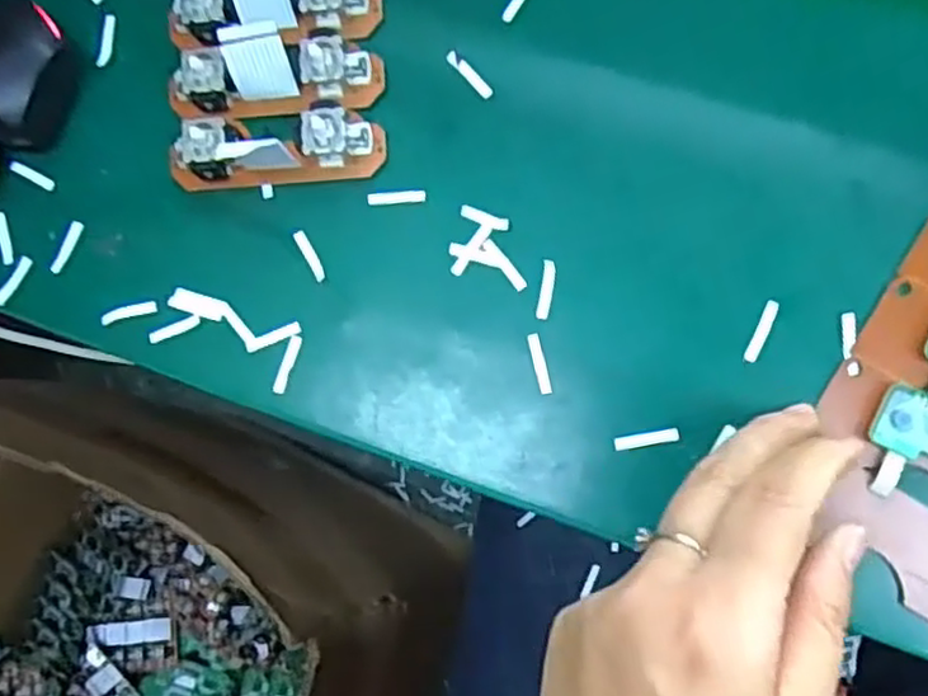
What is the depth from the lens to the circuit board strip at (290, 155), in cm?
29.0
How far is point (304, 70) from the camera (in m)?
0.278
